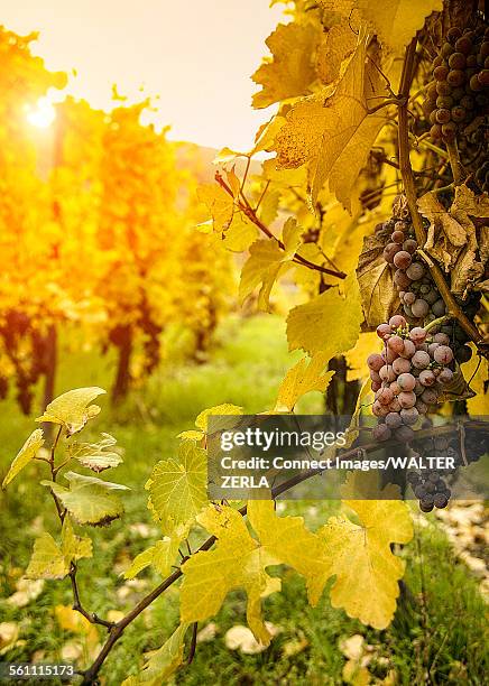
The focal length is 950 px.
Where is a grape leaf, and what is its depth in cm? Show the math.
Position in the image: (335, 128)
Endpoints: (313, 200), (365, 40)
Size in pixels = sqrt((365 - 313)^2 + (200 - 40)^2) = 168 px
Actual size: about 11.9 cm
Distance = focal length * actual size / size in pixels = 950 * 11.9 / 168 = 67.3 cm
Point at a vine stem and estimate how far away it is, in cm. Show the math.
Position in the image: (212, 539)
Endpoints: (81, 684), (481, 422)
Size in pixels = sqrt((481 - 81)^2 + (684 - 422)^2) = 478 px
Actual size: about 40.2 cm
Distance = focal length * actual size / size in pixels = 950 * 40.2 / 478 = 79.9 cm
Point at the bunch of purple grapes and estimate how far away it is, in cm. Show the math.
Position in the image: (423, 287)
Endpoints: (384, 223), (468, 360)
Size in pixels = sqrt((468 - 384)^2 + (360 - 223)^2) = 161 px
Actual size: about 12.1 cm
Distance = focal length * actual size / size in pixels = 950 * 12.1 / 161 = 71.4 cm
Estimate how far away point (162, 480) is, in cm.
79.9
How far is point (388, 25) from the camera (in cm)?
62.4
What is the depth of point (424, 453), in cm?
74.9
